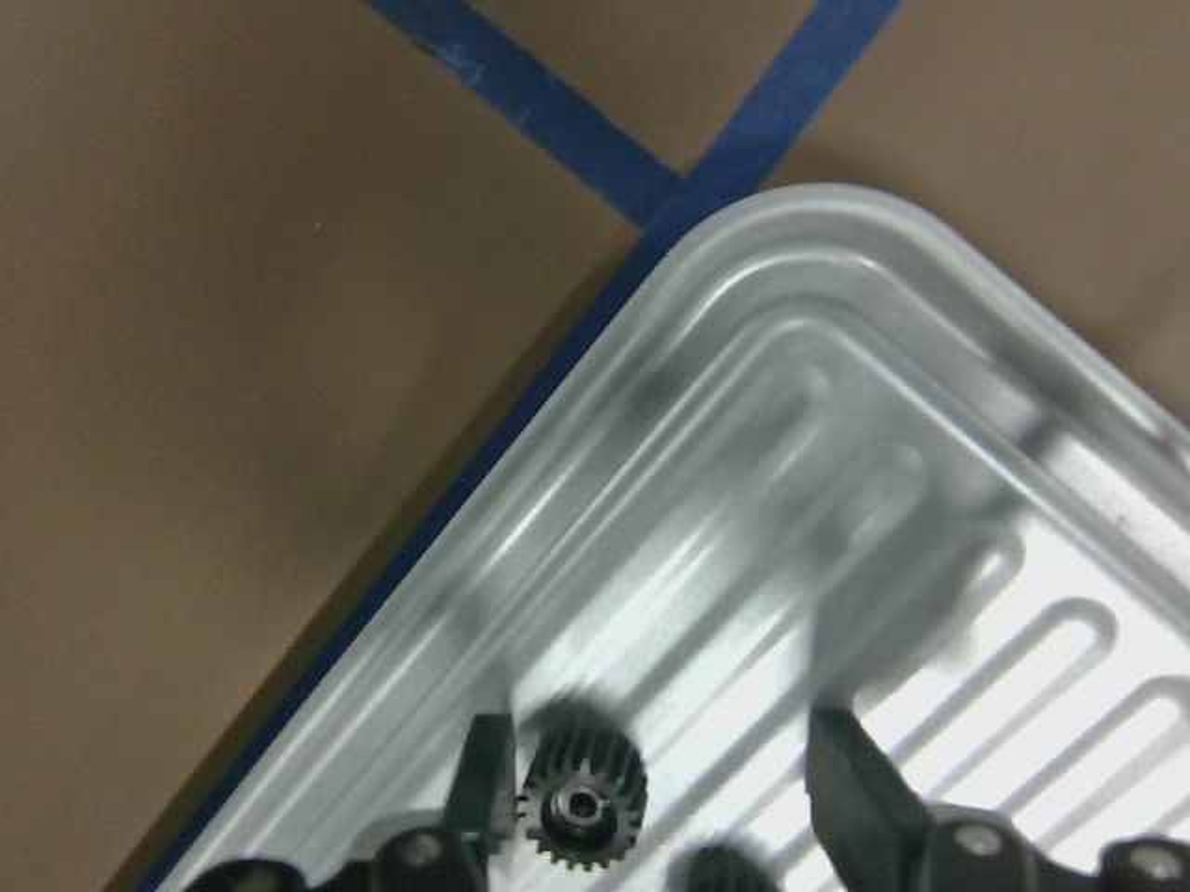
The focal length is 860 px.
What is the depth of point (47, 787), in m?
0.176
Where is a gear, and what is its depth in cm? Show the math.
Position in the image: (584, 798)
Endpoints: (526, 776), (643, 815)
Apparent size = √((643 - 526)² + (815 - 776)²) = 123 px
Actual size ≈ 2.0 cm
Depth = focal length · actual size / apparent size = 860 · 2.0 / 123 = 14.0 cm
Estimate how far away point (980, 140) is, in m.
0.129
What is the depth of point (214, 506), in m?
0.158
